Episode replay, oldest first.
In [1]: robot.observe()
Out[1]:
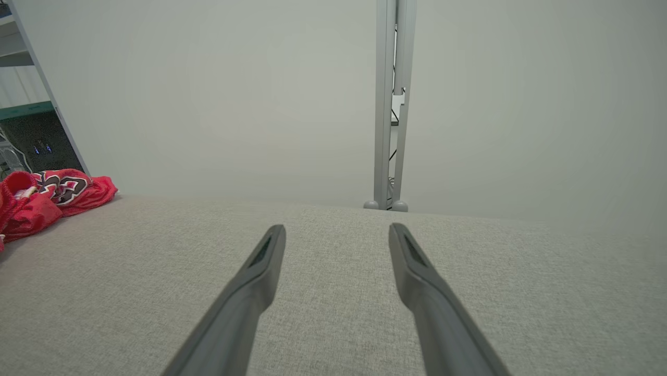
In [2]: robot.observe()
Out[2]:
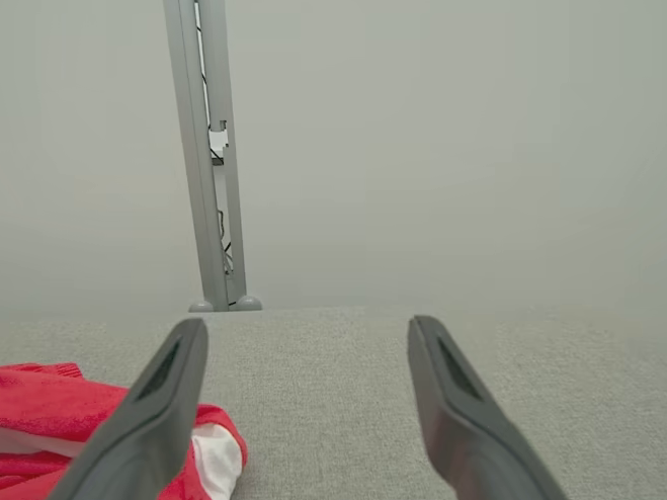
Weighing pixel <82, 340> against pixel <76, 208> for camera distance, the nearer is pixel <82, 340>.
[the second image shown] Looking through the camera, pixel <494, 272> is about 78.1 cm away.
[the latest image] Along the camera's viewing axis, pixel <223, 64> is 62.8 cm out.
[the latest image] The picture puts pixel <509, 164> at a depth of 71.4 cm.
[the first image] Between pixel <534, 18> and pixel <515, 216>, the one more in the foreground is pixel <534, 18>.
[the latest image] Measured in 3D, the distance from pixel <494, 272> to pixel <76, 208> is 61.4 cm.
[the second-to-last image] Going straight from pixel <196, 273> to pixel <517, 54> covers 60.5 cm.
